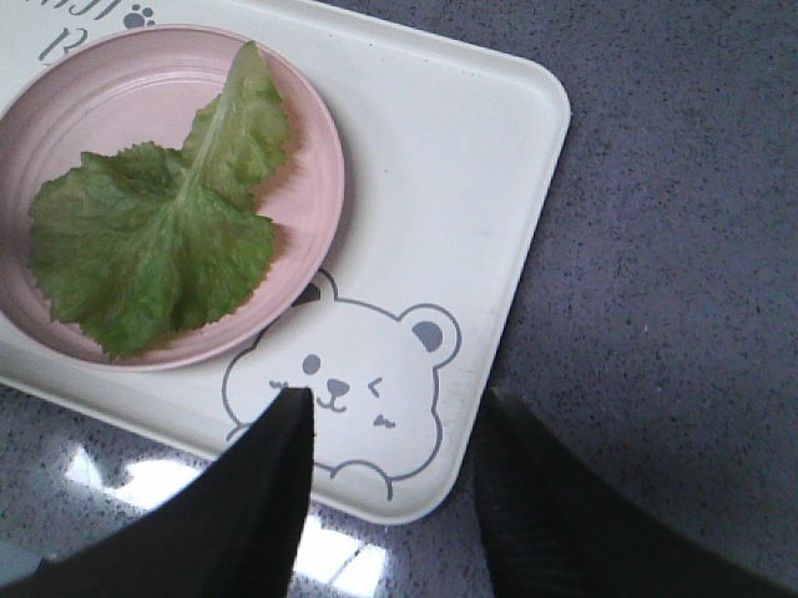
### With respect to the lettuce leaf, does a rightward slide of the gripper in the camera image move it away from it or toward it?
away from it

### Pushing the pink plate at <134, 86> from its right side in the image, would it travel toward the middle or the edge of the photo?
the edge

